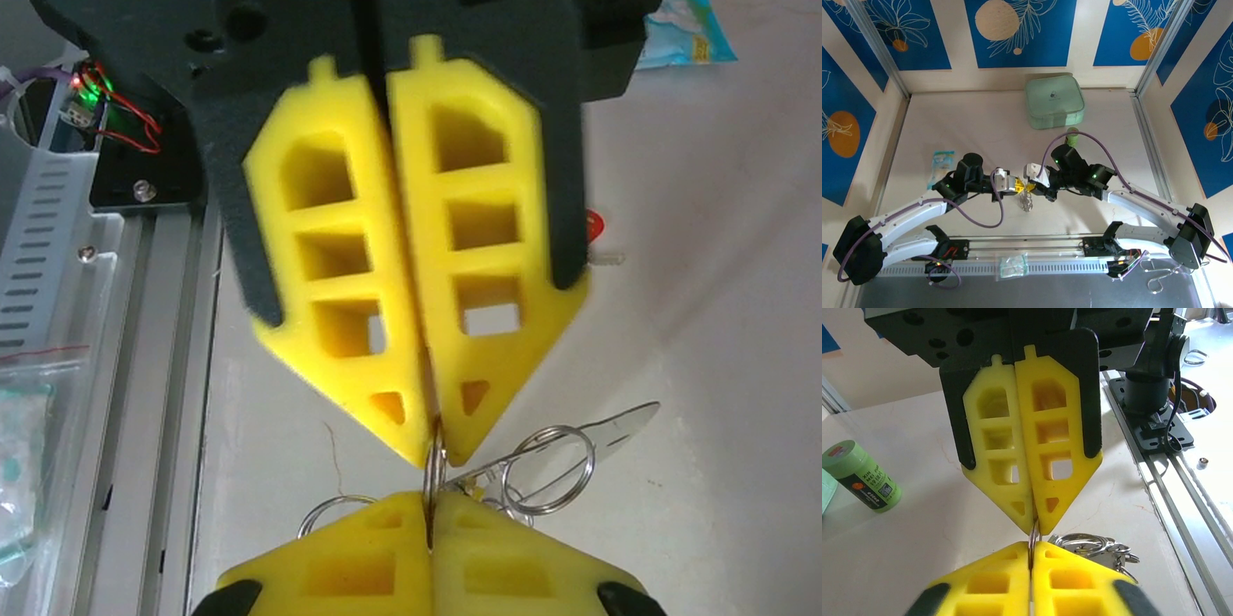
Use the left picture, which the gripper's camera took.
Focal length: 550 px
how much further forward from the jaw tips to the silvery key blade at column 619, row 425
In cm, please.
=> 16.5cm
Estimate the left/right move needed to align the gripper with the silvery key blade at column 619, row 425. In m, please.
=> 0.100m right
